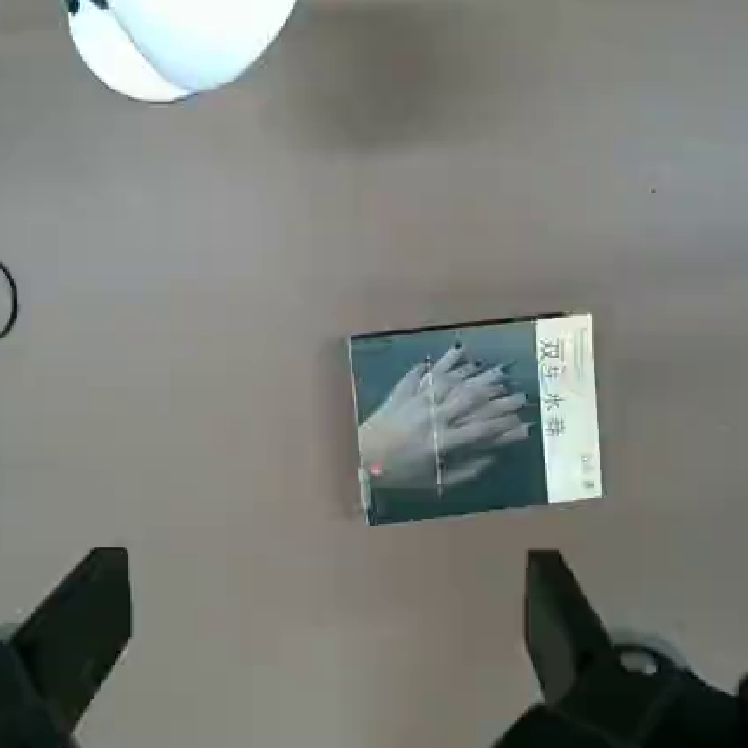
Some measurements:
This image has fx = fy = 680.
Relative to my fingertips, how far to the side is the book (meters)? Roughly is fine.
0.10 to the right
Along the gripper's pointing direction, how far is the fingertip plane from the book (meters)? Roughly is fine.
0.42
